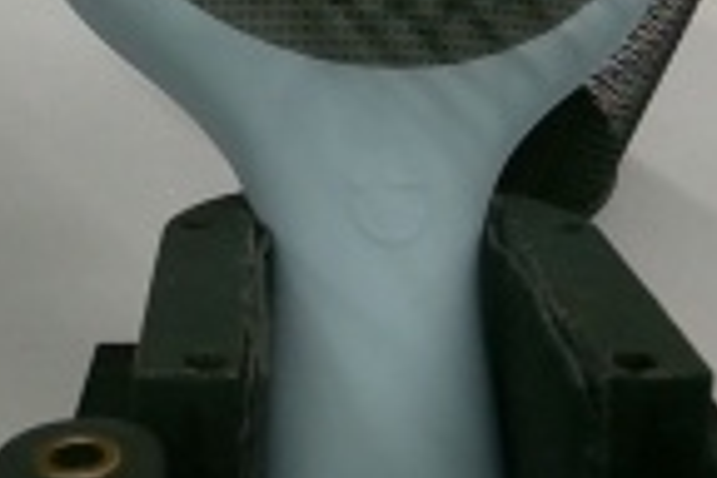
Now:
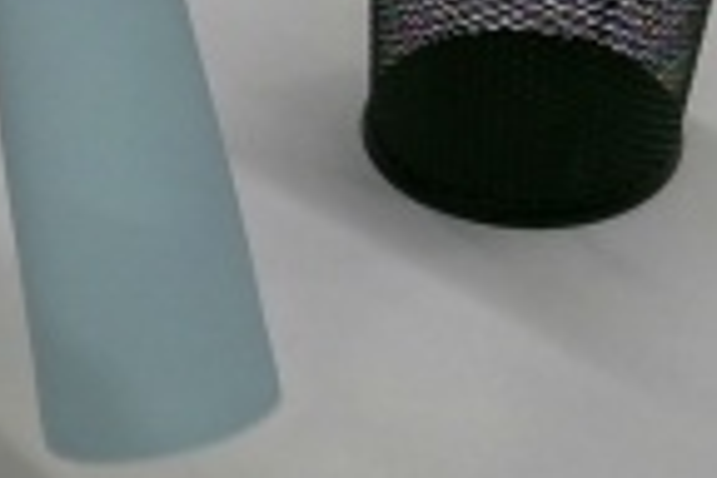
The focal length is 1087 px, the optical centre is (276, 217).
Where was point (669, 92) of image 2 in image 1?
[610, 120]
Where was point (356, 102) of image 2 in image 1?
hidden
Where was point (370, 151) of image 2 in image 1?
hidden
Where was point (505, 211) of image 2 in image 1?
hidden
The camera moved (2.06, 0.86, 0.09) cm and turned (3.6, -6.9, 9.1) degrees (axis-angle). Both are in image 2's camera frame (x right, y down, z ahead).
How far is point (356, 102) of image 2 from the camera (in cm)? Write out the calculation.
Match in image 1: hidden, so can't triangulate
Depth by eye ~ 30.7 cm
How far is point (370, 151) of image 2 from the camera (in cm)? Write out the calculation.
Match in image 1: hidden, so can't triangulate
Depth by eye ~ 28.6 cm
